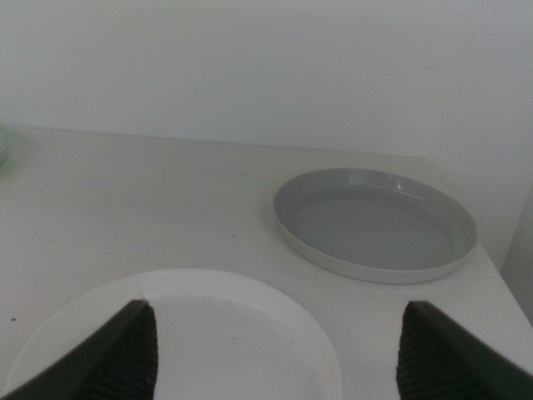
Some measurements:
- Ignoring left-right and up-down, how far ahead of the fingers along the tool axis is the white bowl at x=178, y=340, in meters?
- 0.187 m
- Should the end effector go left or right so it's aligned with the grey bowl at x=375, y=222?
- right
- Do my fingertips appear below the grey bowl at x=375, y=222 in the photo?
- yes
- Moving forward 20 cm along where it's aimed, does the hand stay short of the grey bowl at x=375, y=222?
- yes
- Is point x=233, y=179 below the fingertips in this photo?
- no
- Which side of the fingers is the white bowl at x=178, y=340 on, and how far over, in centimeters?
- 6.0 cm left
